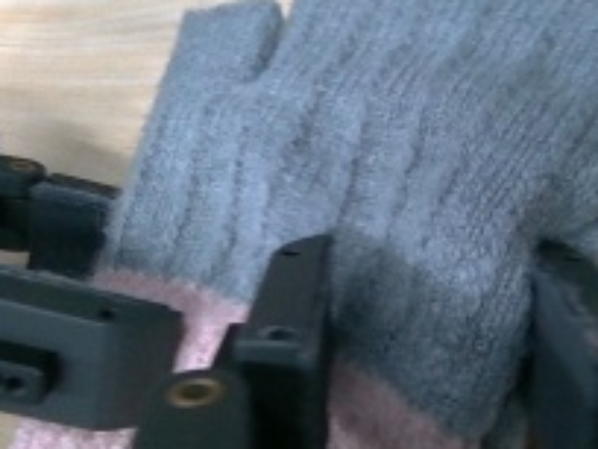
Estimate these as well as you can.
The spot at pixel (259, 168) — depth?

~13.0 cm

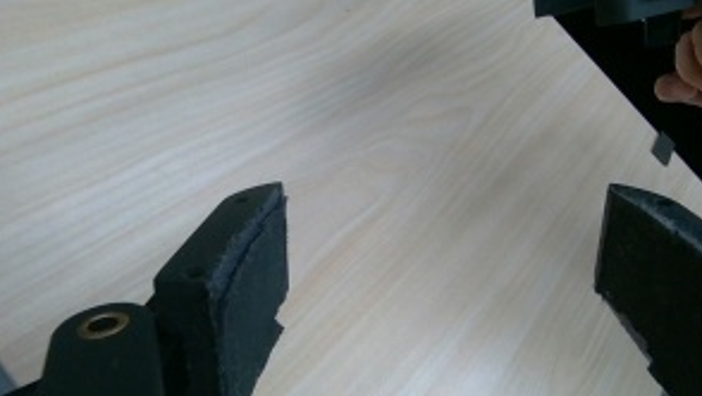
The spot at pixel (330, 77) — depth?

~33.9 cm

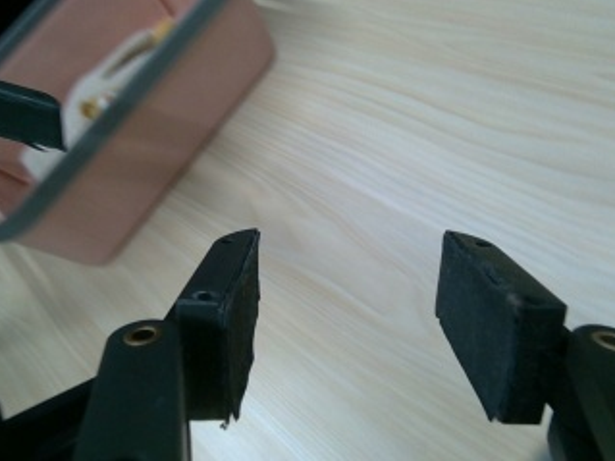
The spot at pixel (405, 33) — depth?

~31.7 cm

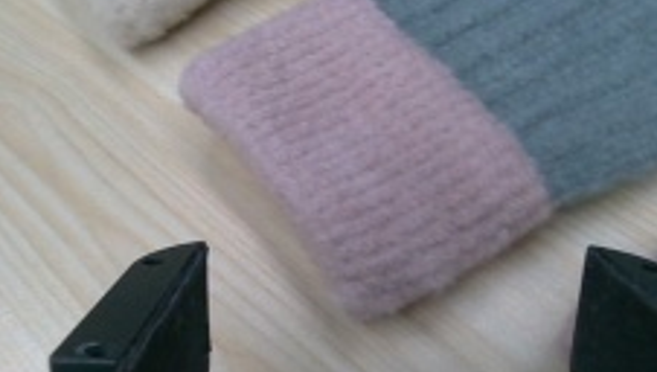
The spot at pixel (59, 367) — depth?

~6.4 cm

